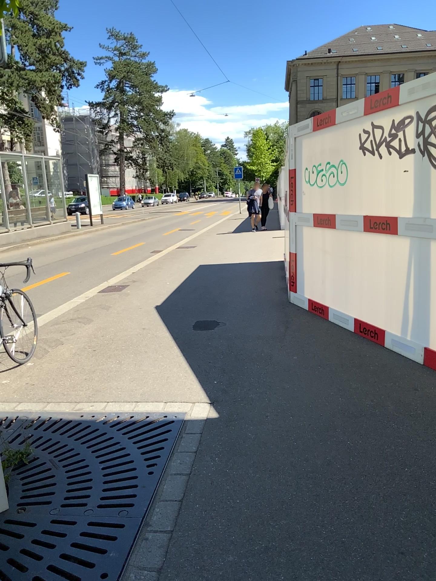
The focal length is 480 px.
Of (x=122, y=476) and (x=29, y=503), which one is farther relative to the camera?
(x=122, y=476)

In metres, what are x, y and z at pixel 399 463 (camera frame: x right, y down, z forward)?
(0.92, 0.89, 2.47)

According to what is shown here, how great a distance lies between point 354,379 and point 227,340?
147cm

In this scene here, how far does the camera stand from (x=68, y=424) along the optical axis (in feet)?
10.3

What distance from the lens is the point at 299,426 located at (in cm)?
290

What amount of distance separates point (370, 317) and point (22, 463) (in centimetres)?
315

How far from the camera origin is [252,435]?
2836 millimetres

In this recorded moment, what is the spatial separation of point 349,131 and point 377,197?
73cm

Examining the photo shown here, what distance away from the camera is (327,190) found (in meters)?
4.95

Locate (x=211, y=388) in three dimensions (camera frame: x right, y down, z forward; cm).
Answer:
(-6, 74, 360)

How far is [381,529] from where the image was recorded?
2.01m

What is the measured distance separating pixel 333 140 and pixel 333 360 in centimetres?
216

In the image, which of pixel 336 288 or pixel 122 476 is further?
pixel 336 288

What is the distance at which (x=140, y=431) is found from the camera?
302 centimetres

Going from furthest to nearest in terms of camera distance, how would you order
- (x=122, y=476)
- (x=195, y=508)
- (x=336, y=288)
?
(x=336, y=288) > (x=122, y=476) > (x=195, y=508)

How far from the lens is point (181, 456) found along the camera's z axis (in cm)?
269

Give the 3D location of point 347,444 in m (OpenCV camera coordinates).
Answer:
(0.71, 0.86, 2.66)

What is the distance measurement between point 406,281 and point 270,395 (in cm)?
149

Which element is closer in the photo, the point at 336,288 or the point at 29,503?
the point at 29,503

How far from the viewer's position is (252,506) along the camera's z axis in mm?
2201

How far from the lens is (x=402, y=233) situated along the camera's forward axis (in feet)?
12.7

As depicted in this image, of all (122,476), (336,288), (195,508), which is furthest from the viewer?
(336,288)

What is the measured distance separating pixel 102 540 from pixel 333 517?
3.29 feet
